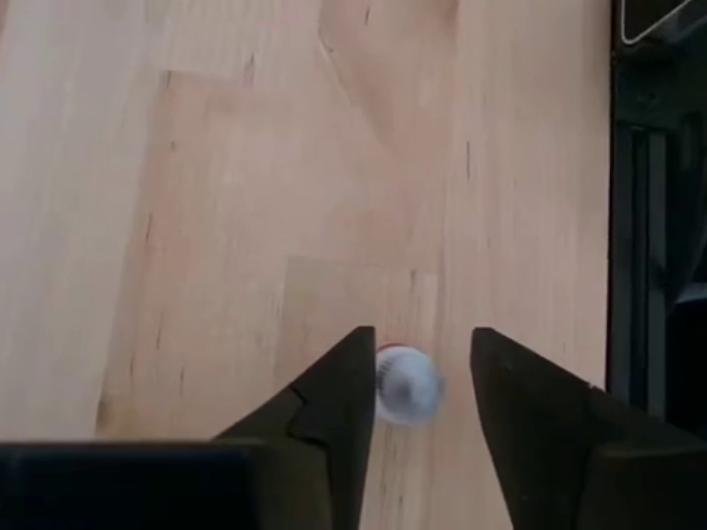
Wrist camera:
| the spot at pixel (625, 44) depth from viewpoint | 15.1 cm |
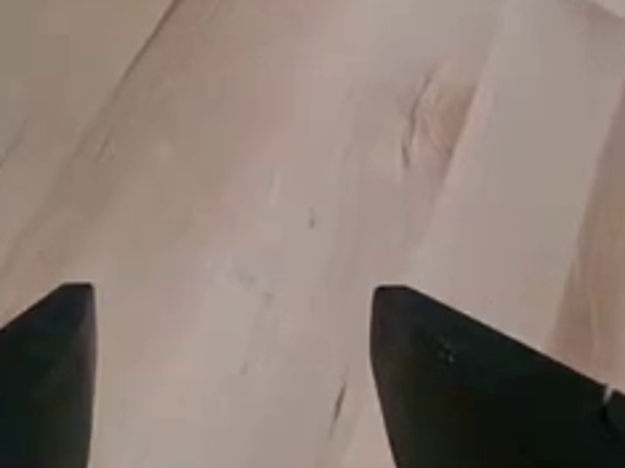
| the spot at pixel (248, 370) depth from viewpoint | 20.9 cm |
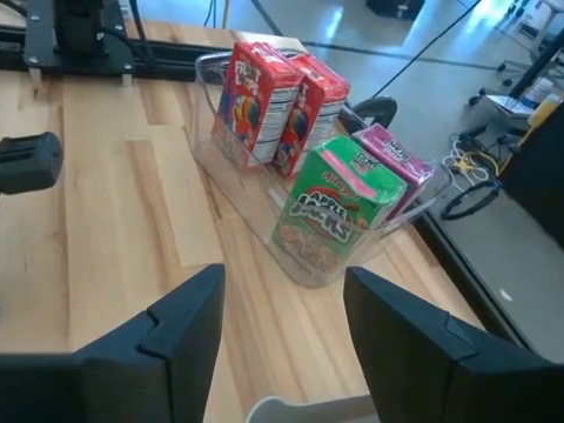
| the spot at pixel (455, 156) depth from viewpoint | 242.6 cm |
